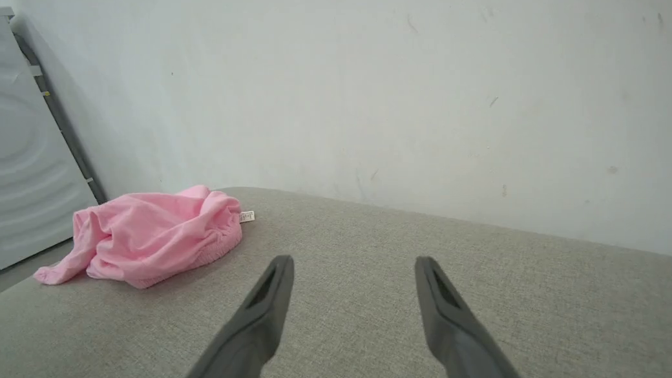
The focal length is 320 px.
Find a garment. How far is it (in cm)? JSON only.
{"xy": [151, 235], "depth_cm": 31.2}
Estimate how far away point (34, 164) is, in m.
1.201
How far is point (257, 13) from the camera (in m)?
0.566
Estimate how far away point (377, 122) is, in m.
0.537
